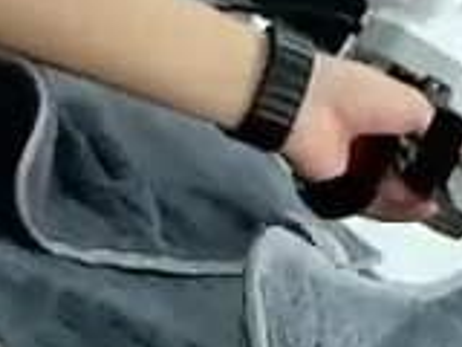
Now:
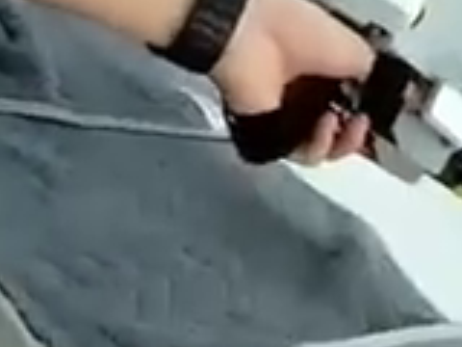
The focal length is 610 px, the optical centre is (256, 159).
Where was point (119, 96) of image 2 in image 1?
[226, 229]
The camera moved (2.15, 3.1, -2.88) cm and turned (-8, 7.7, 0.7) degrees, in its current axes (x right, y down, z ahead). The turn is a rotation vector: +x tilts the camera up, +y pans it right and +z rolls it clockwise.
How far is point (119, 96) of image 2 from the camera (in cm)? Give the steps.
Same point in image 1: (226, 229)
Lens distortion: small
With the camera's turn undone = (226, 229) rotated by (8, -7.7, -0.7) degrees = (143, 145)
Parallax in y = 145 - 96 = 49 px
Pixels from centre = 145 - 159 = -14 px
Depth = (focal length × move down - pixels from centre × move ahead) / parallax = (610 × 3.1 - (-14) × (-2.88)) / 49 = (1891 - 40.32) / 49 = 1850.68 / 49 = 37.8 cm
